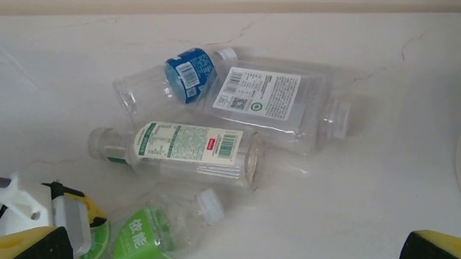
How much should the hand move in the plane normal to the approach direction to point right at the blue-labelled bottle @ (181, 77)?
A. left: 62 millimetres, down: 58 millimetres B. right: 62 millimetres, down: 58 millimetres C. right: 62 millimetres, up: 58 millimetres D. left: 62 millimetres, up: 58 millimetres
A
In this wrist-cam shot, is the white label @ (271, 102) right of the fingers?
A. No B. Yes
B
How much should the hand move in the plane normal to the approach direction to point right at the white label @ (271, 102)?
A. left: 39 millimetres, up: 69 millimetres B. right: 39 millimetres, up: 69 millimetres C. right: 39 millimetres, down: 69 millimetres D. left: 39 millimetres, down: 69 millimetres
C
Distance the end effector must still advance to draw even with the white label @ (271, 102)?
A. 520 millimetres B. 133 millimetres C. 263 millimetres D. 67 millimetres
C
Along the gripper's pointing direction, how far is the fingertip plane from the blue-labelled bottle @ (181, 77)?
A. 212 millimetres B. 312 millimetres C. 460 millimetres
B
